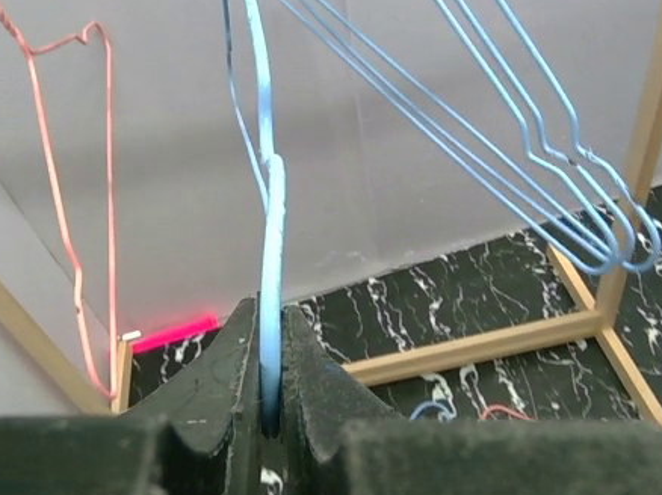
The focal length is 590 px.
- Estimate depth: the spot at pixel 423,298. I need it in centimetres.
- It's about 79.8 centimetres away.
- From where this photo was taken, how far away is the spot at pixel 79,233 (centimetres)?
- 70.5 centimetres from the camera.
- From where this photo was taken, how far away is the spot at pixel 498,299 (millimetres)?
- 777 millimetres.
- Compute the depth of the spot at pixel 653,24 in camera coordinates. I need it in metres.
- Somewhere near 0.700 metres.
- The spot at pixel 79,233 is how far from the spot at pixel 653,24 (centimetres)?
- The distance is about 71.6 centimetres.
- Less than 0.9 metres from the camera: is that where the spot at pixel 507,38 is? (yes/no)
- yes
